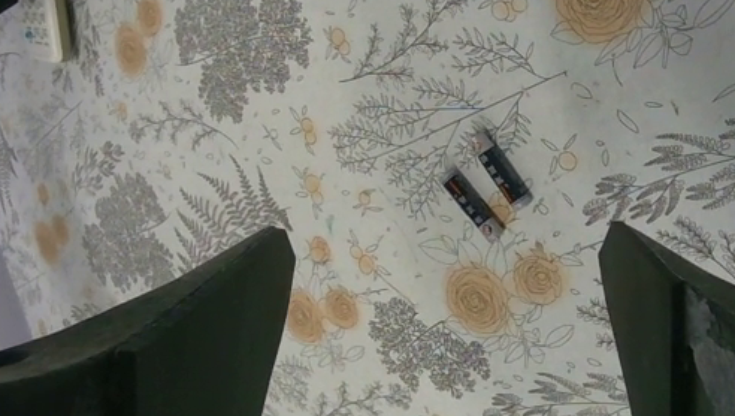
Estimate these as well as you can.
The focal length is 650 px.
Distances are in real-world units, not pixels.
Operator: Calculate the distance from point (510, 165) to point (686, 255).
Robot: Just about 9.1 cm.
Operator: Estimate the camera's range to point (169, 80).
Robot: 47.7 cm from the camera.
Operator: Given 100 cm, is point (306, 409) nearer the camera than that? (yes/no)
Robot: yes
